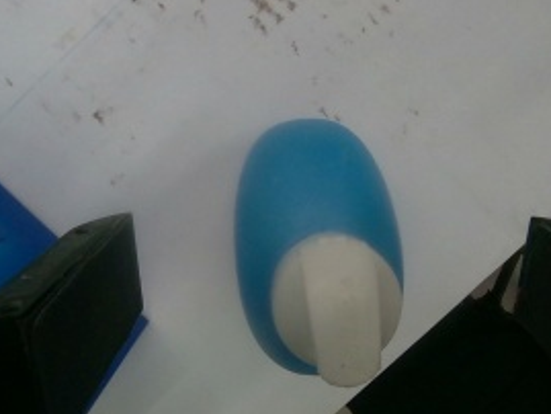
- How far into the scene is the bottle @ (314, 214), counting from the camera?
A) 3 cm B) 1 cm C) 13 cm D) 6 cm
- C)
- Looking at this photo, what's the depth of the matt white plastic cap @ (338, 306)?
A) 10 cm B) 14 cm
- A)
- How far does the camera sit from point (193, 290)?
A) 17 cm B) 30 cm
- B)
- How much more distant than point (320, 169) is point (58, 3)?
A) 7 cm B) 14 cm C) 20 cm D) 10 cm
- B)
- Can you tell how far point (439, 230) is from the camera?
A) 30 cm B) 17 cm C) 9 cm
- A)
- quick q: point (54, 23) under 20 cm from the cam?
A) Yes B) No
- B)
